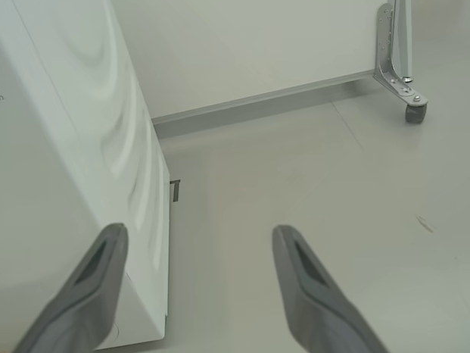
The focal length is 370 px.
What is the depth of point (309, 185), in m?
0.797
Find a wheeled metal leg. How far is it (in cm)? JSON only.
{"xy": [385, 75], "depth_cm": 92.9}
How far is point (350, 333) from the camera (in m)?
0.078
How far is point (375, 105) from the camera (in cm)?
96.6
